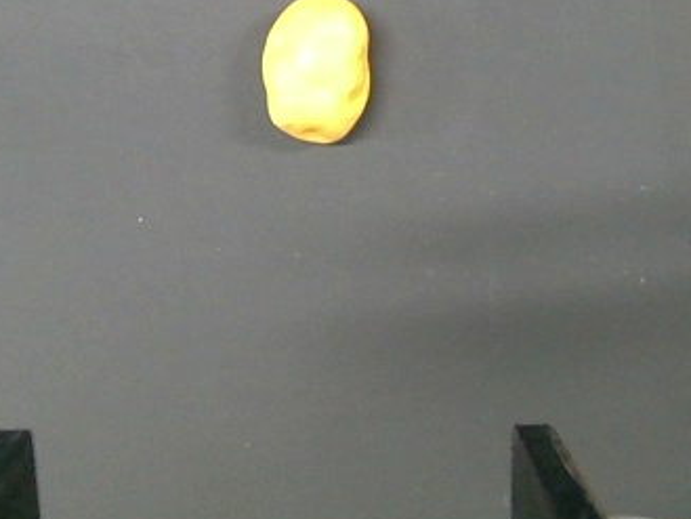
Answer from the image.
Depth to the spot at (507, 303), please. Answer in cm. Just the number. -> 57.6
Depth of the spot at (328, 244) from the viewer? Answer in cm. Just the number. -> 56.3
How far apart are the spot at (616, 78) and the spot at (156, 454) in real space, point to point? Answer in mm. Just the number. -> 418
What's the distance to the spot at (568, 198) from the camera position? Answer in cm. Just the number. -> 55.5
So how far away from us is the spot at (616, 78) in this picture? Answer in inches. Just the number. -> 20.9
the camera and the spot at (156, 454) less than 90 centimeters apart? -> Yes
